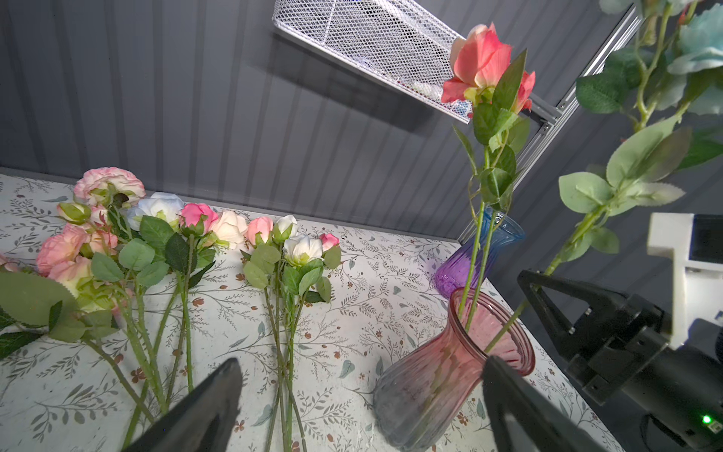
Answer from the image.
What's the along-axis gap between the gripper tips and the white bloom near (302, 248)? Answer: approx. 346mm
How far must the arm move sideways so the gripper is aligned with the stem near (94, 345)? Answer: left by 306mm
From the fingertips, how far forward (along the gripper axis) is the pink vase near (423, 390)? Answer: approx. 126mm
Sideways and up-down adjustment to point the claw at the pink vase near (423, 390)? Answer: right by 75mm / down by 211mm
